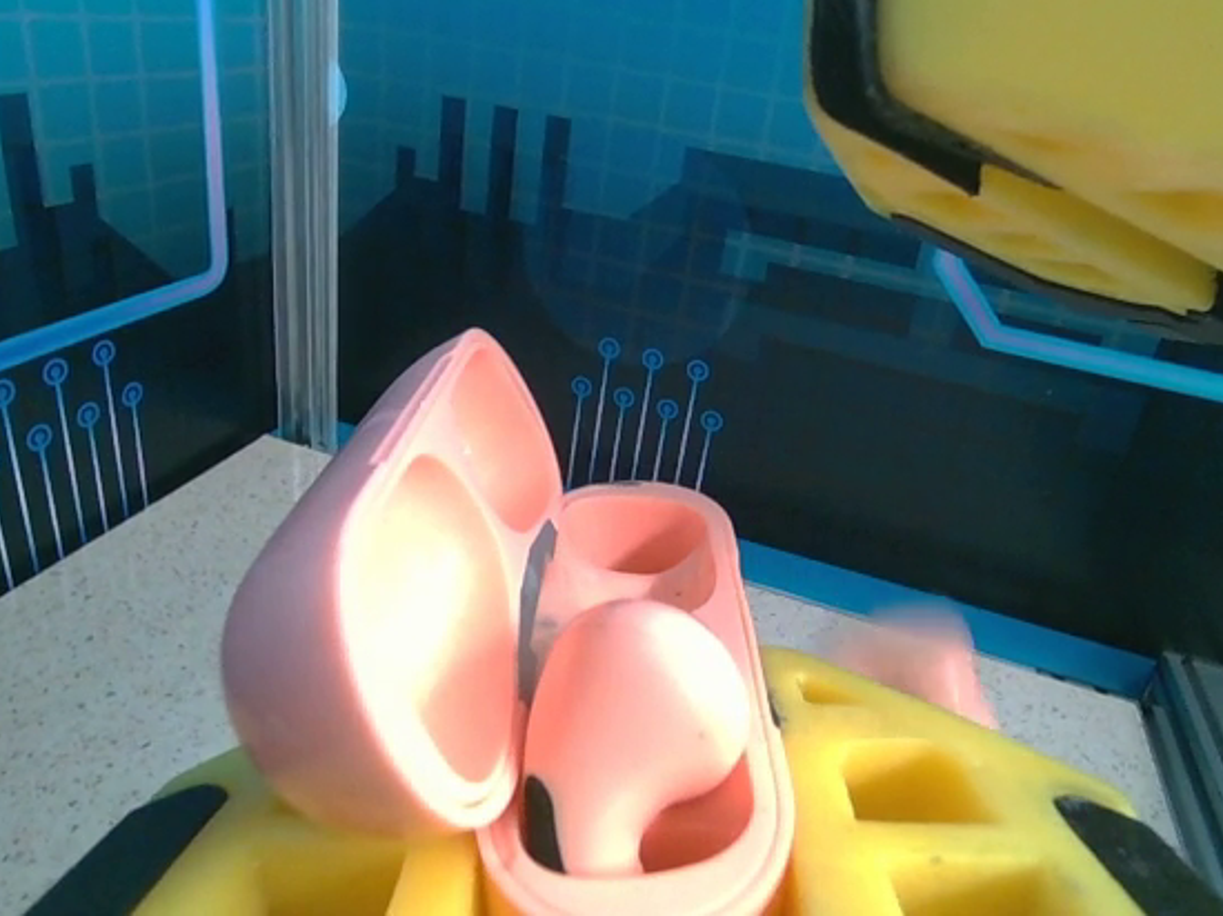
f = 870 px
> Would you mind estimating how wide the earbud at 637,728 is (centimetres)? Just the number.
1.4
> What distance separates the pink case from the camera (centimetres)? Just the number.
5.2
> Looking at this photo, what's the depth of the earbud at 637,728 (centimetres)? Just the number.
5.4
